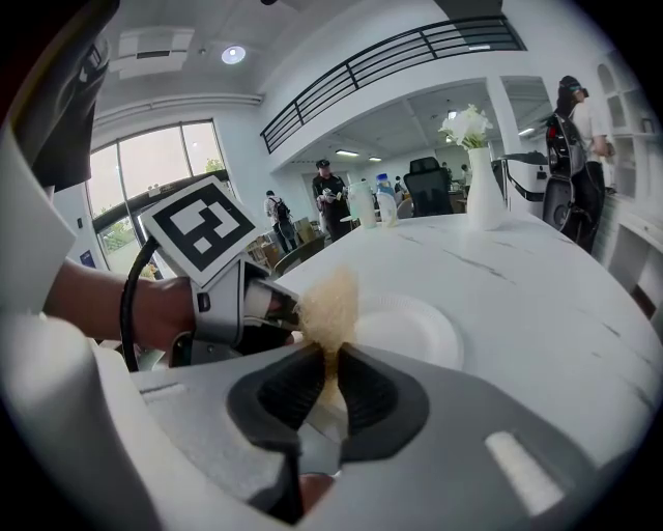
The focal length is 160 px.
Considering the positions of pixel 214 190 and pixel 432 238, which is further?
pixel 432 238

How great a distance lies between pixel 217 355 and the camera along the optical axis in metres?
0.085

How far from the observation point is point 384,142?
4.004 metres

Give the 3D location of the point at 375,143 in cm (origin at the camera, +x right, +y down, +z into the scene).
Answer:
(136.1, -379.7, 404.2)

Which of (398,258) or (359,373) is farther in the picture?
(398,258)

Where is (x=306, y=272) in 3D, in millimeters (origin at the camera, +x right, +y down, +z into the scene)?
(-67, 18, 403)

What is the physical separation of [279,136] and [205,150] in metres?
2.069

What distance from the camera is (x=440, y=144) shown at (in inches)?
160.43

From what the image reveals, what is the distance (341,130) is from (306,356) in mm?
4430

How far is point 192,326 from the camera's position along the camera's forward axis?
7.2cm

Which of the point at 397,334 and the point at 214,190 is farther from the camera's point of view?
the point at 397,334

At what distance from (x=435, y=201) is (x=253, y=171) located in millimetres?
4476

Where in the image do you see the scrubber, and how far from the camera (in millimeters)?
(328, 305), 109 millimeters

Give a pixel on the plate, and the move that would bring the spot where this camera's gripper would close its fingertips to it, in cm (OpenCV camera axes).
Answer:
(409, 331), offset (9.2, 1.9, 4.7)

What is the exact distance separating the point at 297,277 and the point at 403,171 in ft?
20.454

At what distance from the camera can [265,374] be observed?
61 mm

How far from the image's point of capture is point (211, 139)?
2.961 metres

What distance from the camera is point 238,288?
0.093 meters

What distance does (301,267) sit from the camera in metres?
0.452
